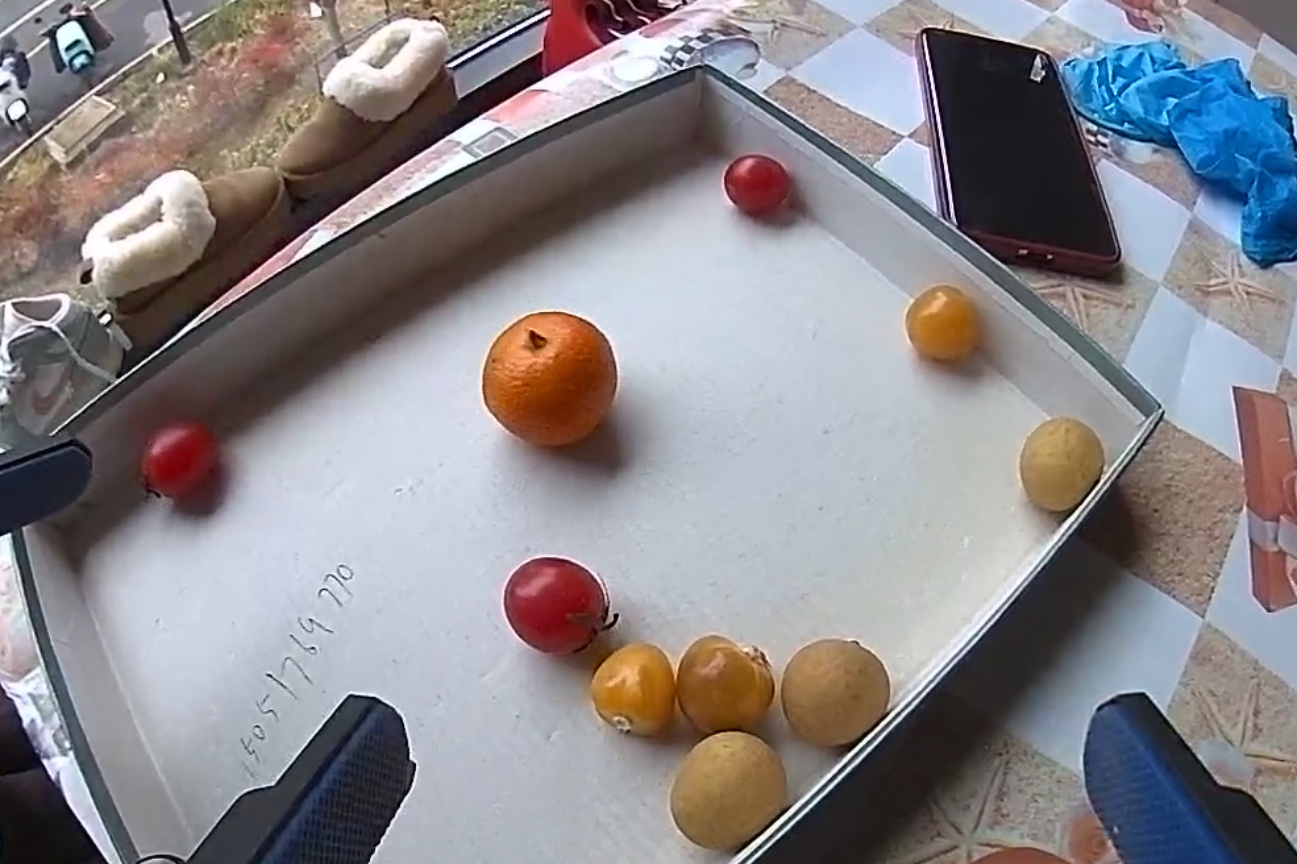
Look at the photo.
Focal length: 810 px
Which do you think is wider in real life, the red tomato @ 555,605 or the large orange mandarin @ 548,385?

large orange mandarin

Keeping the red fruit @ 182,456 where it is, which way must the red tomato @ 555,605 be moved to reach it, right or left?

left

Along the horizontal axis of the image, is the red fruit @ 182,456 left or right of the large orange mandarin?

left

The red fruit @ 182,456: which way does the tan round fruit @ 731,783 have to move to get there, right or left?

left

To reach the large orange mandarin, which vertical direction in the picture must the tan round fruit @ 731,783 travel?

up

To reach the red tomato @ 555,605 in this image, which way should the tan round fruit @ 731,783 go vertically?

up

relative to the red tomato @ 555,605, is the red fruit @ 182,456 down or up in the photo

up

